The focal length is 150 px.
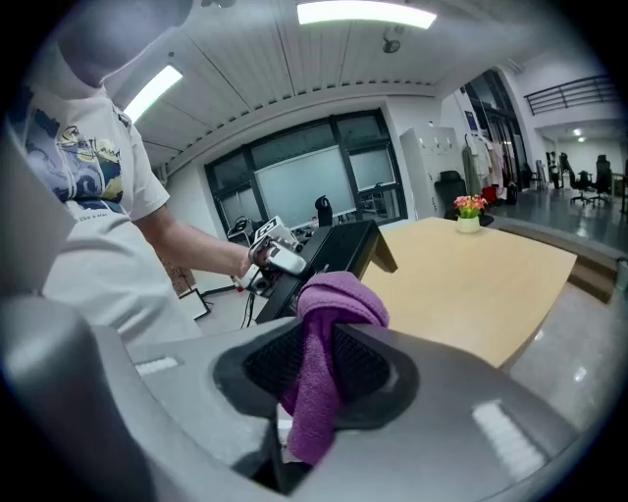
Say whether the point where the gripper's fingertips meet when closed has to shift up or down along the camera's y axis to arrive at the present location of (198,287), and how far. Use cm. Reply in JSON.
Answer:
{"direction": "down", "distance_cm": 75.8}

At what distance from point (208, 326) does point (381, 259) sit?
239.5 cm

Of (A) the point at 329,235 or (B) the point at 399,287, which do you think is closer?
(A) the point at 329,235

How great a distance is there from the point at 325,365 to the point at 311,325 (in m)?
0.03

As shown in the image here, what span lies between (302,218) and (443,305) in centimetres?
248.6

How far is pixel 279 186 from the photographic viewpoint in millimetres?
2449

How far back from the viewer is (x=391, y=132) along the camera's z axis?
6.593 ft

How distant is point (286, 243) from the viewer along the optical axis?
0.28 meters

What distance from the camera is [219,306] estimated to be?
210.5 cm

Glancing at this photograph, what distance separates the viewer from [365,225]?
6.84 inches

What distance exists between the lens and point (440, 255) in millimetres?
497

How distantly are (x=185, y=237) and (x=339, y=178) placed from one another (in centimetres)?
254.6

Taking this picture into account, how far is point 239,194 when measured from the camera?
8.144 ft

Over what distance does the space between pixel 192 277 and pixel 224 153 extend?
2.48 m

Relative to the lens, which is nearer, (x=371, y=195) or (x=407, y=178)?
(x=407, y=178)

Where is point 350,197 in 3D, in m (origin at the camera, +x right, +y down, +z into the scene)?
(0.570, -0.918, 2.504)

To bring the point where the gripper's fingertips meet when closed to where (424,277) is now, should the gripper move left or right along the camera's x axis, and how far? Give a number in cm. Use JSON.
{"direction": "right", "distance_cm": 34.8}

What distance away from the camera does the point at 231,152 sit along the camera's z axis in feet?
7.31

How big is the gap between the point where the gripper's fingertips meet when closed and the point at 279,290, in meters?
0.12

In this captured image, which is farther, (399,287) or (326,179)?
(326,179)

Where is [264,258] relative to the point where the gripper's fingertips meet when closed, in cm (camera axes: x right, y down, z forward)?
(-9.1, -3.7, 15.5)

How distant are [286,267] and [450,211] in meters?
2.16

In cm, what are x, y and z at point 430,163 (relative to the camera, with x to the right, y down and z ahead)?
(154.3, -119.6, 159.7)

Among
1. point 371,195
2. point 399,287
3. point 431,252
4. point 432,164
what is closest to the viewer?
point 399,287

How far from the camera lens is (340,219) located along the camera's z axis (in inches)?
103.17

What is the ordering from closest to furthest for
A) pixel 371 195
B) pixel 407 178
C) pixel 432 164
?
pixel 432 164 < pixel 407 178 < pixel 371 195

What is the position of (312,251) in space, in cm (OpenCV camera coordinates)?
(-0.8, 0.3, 21.8)
